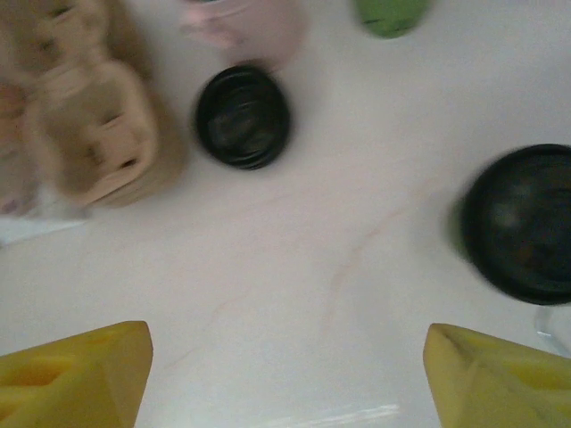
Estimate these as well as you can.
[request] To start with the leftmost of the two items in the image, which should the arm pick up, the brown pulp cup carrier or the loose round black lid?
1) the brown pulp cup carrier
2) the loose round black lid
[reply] 1
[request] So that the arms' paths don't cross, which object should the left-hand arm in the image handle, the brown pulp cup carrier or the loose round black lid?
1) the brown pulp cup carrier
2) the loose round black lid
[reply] 1
